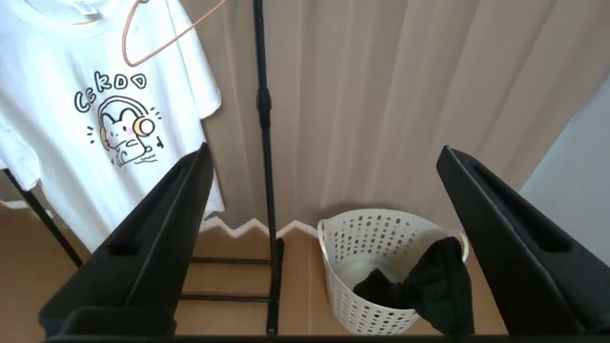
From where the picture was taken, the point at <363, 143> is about 1.105 metres away.
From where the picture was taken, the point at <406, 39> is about 0.859 metres away.
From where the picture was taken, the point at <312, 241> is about 1.396 metres away.
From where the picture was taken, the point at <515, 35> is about 0.831 metres away.
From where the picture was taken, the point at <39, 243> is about 1.321 metres away.
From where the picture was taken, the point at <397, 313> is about 0.920 metres away.
